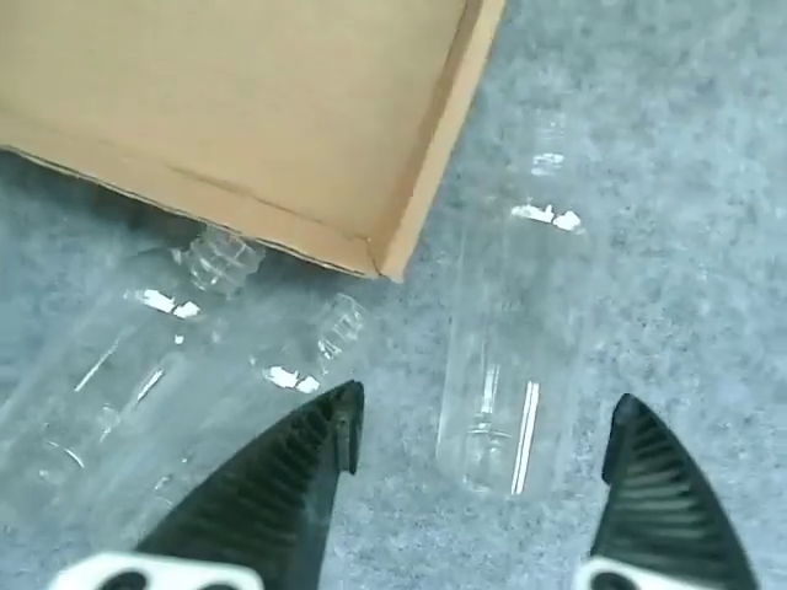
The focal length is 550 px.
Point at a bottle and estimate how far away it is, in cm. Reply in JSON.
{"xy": [124, 355], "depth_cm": 19.5}
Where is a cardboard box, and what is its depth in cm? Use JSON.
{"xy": [290, 123], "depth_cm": 17.6}
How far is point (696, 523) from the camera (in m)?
0.08
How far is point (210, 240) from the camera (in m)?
0.18
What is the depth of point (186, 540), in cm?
7.9
